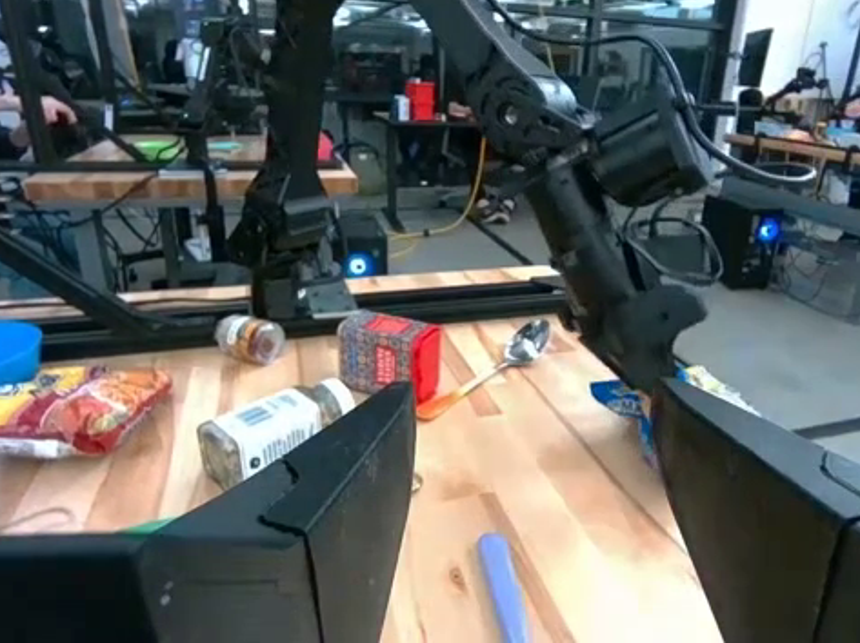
(1) Up or down from the gripper's aim in the wrist cam: how far to the small bottle at (251, 435)? Use cm. Return JSON. Positive means down.
Solution: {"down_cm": 16.6}
(2) find the forward offset of the red packet at (390, 344) from the fingertips along the approach axis
Use cm. Return JSON.
Solution: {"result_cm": 37.5}
(3) For alignment with the small bottle at (251, 435), would you move the gripper left or right? Return JSON.
Solution: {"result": "left"}
(4) side-to-side offset of the red packet at (390, 344) from fingertips
Use cm. Return JSON. Positive means left.
Solution: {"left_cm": 9.8}
(5) remaining TCP advance to the small bottle at (251, 435)? Use cm. Return JSON.
Solution: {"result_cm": 25.4}
